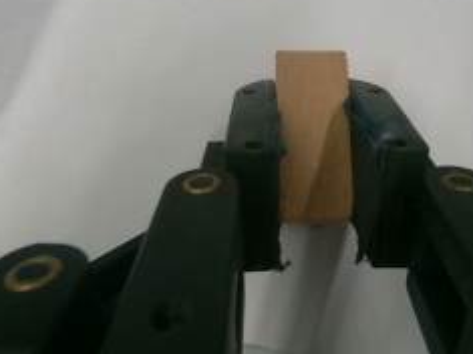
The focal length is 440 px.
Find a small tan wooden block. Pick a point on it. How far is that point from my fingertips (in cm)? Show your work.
Where the fingertips would meet: pixel (305, 128), depth ≈ 10.8 cm
Small tan wooden block: pixel (317, 198), depth ≈ 9.9 cm
Forward = object depth - fingertip depth = 9.9 - 10.8 = -0.9 cm
Right of the fingertips ≈ 0.2 cm
Down from the fingertips ≈ 1.6 cm
Distance = √(forward² + right² + down²) = √((-0.9)² + 0.2² + 1.6²) = 1.8 cm
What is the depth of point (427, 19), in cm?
12.3
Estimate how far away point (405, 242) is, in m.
0.086
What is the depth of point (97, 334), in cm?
6.5
